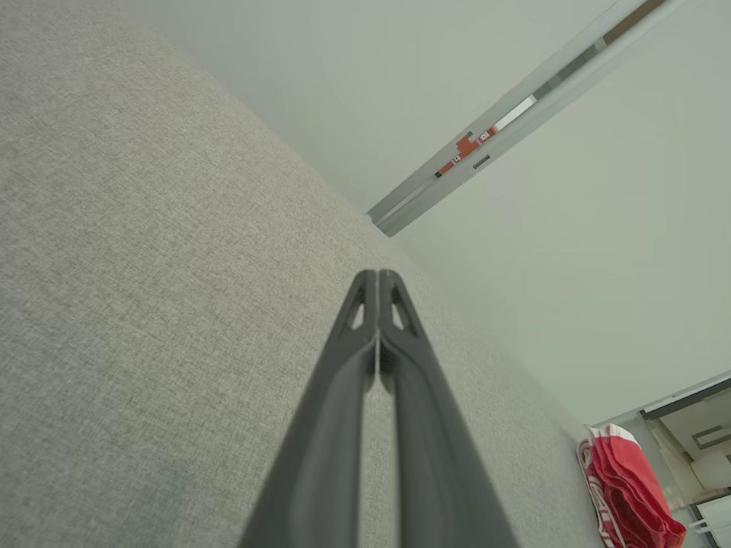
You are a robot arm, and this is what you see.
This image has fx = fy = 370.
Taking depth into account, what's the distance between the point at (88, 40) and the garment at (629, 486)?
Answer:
~70.4 cm
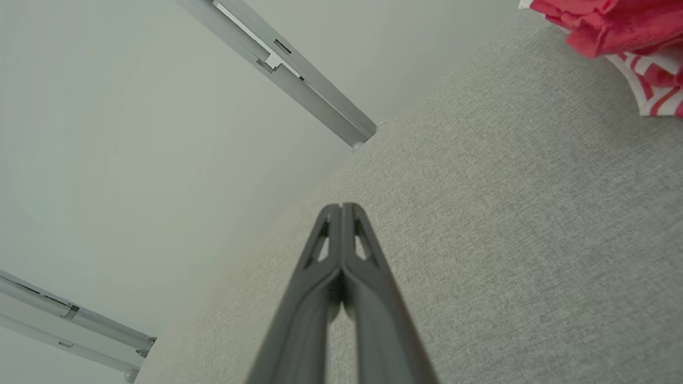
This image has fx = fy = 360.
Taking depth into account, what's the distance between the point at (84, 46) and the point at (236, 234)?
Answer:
~53.3 cm
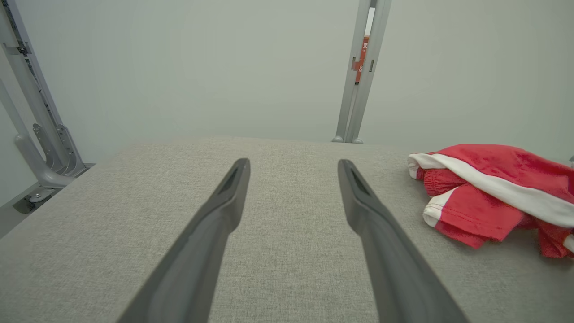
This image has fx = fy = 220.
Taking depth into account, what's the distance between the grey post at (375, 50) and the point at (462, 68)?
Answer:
~28.4 cm
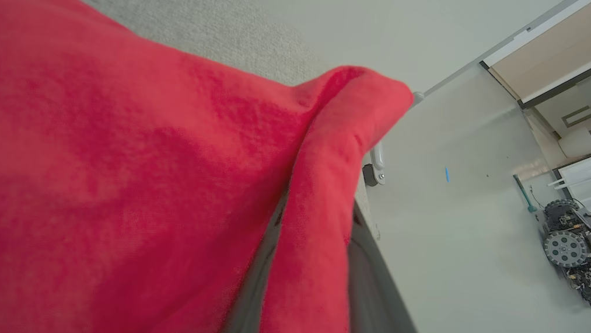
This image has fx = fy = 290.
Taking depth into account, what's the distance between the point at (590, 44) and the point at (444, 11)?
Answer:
~320.5 cm
